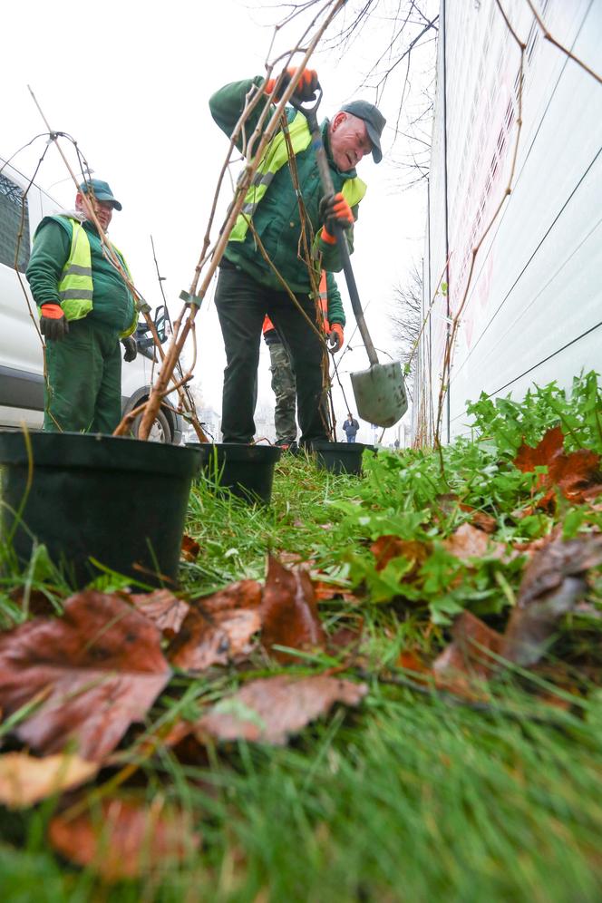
Order the black plastic pot @ (240, 469) and the orange work glove @ (301, 86) by distance to the camera: which is closest? Answer in a sentence.
Out of the black plastic pot @ (240, 469) and the orange work glove @ (301, 86), closest to the camera is the black plastic pot.
The metal shovel @ (378, 376) farther than the surface at (408, 686) by? (in cm) Answer in a sentence.
The distance from the camera to the metal shovel @ (378, 376) exceeds that to the surface at (408, 686) by 133.6 cm.
What distance separates the surface at (72, 656) from the camera? (in cm) Answer in a sentence.
Seen from the camera, the surface at (72, 656) lies at a depth of 80.4 cm.
How far from the camera would you say the surface at (10, 564) is? (in cm) Answer in a sentence.
Measured from the camera, the surface at (10, 564) is 96.9 cm away.
The surface at (131, 454) — depth? (in cm) Answer in a sentence.
The estimated depth of the surface at (131, 454) from the camera is 97.6 cm.
